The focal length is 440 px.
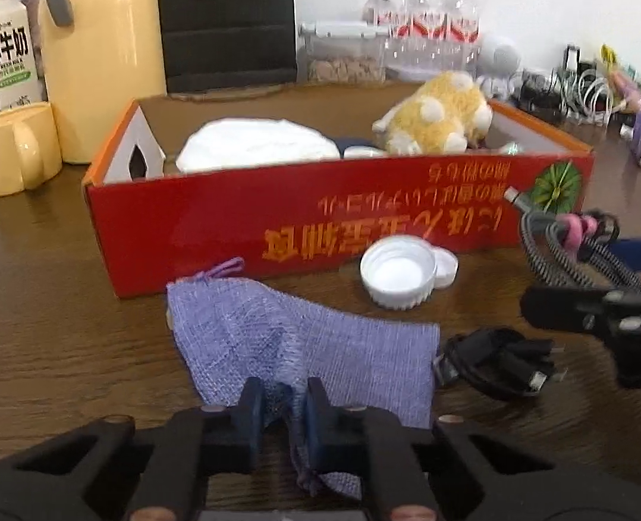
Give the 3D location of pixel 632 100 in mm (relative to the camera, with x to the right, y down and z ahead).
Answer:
(627, -321, 681)

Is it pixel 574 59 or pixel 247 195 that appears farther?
pixel 574 59

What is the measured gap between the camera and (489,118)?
0.326 m

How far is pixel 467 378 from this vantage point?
0.179 metres

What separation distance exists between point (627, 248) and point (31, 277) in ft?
1.207

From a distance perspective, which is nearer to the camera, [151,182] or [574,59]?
[151,182]

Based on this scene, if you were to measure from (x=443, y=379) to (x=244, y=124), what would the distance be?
0.226 m

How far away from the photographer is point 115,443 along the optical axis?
75 mm

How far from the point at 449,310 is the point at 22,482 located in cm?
21.4

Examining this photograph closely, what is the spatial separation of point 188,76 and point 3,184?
28.1 cm

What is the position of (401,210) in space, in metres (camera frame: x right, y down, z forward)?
(0.046, -0.028, 0.247)

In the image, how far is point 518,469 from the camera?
7.5cm

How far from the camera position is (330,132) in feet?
1.467

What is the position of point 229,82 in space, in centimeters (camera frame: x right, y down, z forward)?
(-11.7, -23.8, 54.9)

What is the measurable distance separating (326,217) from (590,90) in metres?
0.729

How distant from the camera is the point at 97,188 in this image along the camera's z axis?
193 mm

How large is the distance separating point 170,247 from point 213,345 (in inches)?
2.99

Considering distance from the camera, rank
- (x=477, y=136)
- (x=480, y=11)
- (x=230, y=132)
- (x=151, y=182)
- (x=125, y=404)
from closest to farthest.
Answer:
(x=125, y=404), (x=151, y=182), (x=230, y=132), (x=477, y=136), (x=480, y=11)

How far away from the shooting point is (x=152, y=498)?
60 millimetres

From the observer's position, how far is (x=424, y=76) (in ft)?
1.900

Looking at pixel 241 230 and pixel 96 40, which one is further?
pixel 96 40

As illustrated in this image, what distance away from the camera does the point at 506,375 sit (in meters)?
0.179

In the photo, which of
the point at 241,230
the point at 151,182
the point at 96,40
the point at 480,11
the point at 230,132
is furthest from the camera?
the point at 480,11
